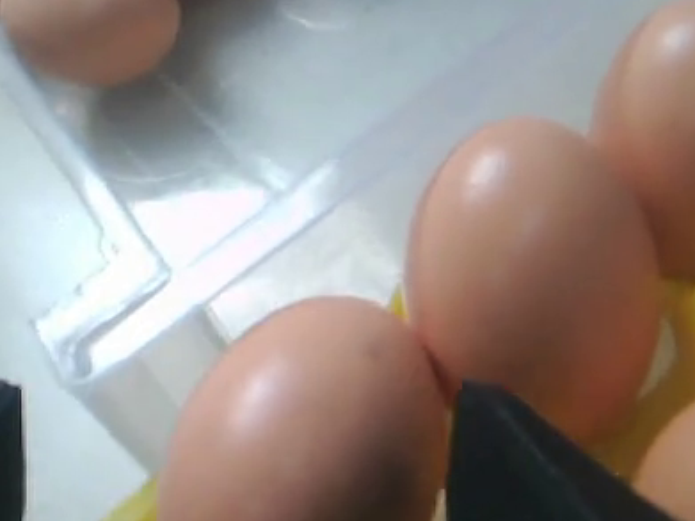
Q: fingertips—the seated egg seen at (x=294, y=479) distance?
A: around 0.9 centimeters
